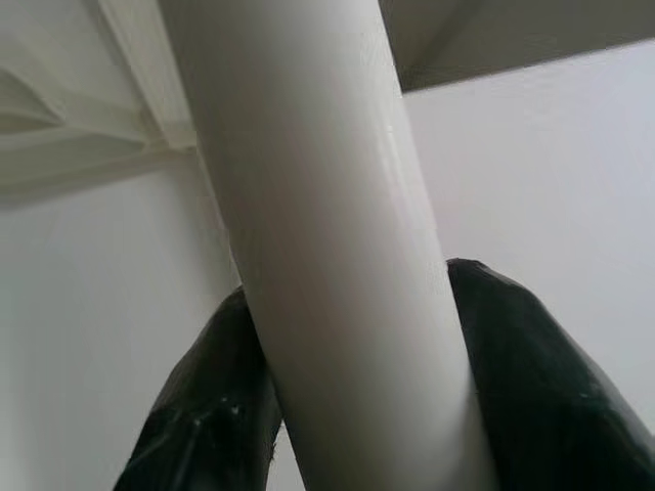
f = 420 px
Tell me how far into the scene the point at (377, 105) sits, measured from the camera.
63 mm
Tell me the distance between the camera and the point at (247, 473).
63 mm
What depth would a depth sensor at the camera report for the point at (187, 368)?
65 mm
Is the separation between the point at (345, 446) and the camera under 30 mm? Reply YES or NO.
NO
